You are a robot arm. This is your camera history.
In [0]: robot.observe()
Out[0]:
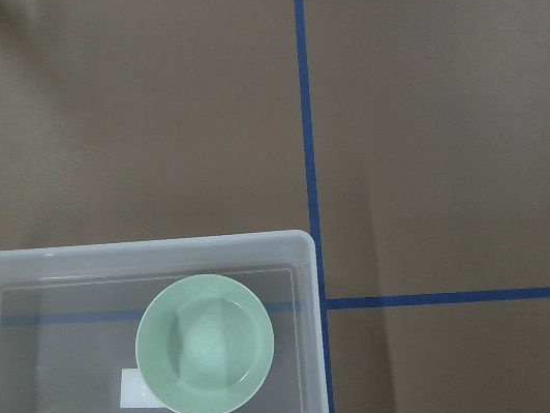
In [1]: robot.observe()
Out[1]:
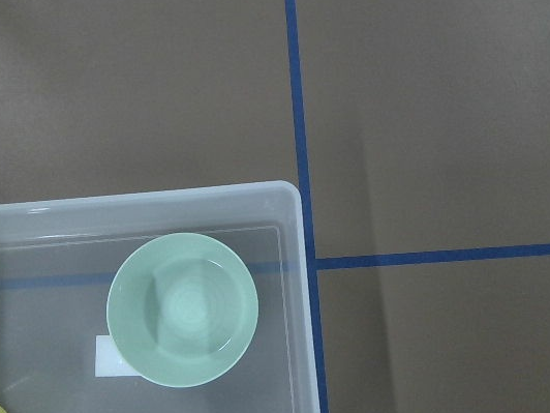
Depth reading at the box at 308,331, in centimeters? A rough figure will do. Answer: The box at 308,331 sits about 32 centimeters away.
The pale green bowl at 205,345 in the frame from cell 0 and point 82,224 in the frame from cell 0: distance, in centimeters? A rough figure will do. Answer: roughly 17 centimeters
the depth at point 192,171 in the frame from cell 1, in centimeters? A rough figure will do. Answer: Maybe 44 centimeters.
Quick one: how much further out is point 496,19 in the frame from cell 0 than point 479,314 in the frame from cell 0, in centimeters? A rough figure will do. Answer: Just about 8 centimeters.
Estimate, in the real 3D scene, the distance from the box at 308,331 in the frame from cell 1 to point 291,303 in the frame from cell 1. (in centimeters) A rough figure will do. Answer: My estimate is 10 centimeters.
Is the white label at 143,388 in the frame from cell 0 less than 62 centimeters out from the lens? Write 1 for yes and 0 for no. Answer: 1
